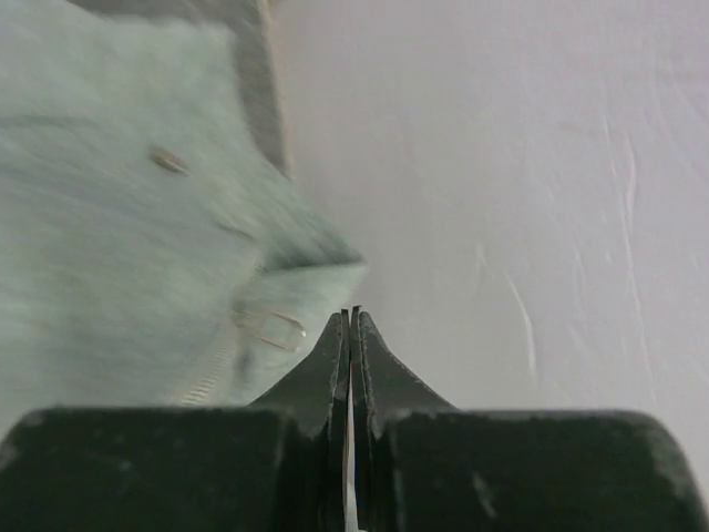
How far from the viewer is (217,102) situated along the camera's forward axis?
1.142 ft

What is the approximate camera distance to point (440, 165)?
0.354 metres

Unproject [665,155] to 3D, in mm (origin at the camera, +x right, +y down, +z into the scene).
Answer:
(175, -62, 267)

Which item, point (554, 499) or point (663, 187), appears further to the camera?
point (663, 187)

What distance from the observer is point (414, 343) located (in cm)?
37.7

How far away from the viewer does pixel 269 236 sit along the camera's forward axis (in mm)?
355

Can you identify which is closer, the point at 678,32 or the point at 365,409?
the point at 365,409

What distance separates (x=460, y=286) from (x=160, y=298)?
0.204 metres

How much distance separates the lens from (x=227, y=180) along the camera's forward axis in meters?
0.342

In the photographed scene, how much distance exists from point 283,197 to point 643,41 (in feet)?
0.828

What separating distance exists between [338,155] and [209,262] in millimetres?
153

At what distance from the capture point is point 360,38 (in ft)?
1.281

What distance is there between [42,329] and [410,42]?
1.017ft

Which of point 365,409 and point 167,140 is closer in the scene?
point 365,409

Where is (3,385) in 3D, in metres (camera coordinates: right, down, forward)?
(-0.164, 0.056, 0.222)

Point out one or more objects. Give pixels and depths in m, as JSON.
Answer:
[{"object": "jacket", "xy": [55, 222], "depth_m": 0.251}, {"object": "pale wall", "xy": [609, 222], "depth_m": 0.287}, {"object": "small snap", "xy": [168, 162], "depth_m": 0.314}]

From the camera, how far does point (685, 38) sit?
25.9cm

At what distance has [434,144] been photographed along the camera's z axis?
356 mm
